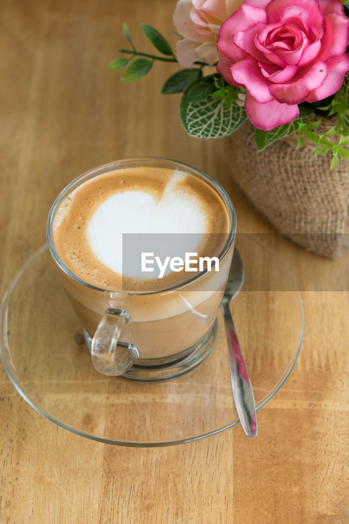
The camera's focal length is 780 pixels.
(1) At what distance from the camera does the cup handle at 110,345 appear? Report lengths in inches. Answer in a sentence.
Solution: The depth is 13.3 inches.
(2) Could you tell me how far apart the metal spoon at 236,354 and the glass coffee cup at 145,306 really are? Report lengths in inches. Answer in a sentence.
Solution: I get 2.9 inches.
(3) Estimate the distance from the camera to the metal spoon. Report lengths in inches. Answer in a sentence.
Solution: Its depth is about 15.7 inches.
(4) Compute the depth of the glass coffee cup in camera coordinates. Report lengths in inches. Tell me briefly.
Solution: Approximately 13.7 inches.
